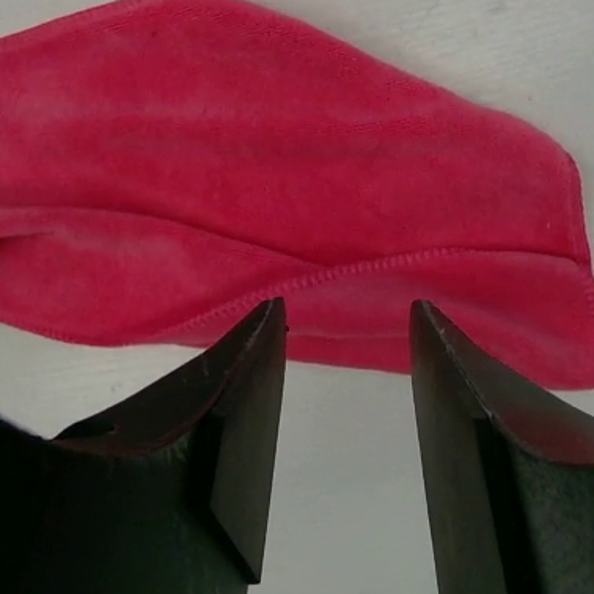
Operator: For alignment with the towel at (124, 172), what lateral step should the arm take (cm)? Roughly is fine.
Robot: Something like 10 cm to the left.
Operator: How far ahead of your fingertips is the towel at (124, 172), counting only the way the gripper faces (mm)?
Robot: Approx. 112 mm.
